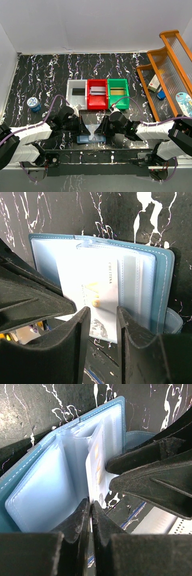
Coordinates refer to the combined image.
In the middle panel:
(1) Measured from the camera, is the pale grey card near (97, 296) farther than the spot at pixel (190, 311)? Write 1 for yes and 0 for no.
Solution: 1
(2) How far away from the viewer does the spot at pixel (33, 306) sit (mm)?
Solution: 168 mm from the camera.
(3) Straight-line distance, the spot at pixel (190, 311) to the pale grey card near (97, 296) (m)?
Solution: It's about 0.077 m.
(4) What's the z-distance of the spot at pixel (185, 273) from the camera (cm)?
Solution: It's about 10.3 cm away.
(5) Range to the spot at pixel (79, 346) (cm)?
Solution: I'd estimate 9.4 cm.
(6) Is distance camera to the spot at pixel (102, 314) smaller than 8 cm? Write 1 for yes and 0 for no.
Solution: 0
